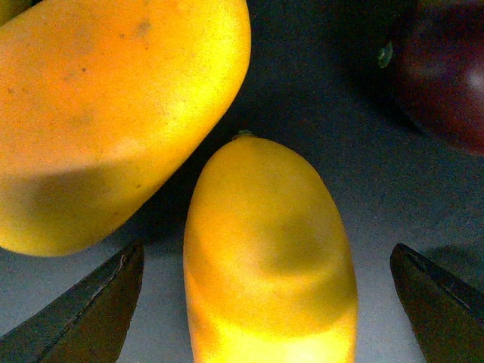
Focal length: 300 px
Determine how far the end effector tips are from the smooth yellow mango located at x=269, y=272.
About 20 millimeters.
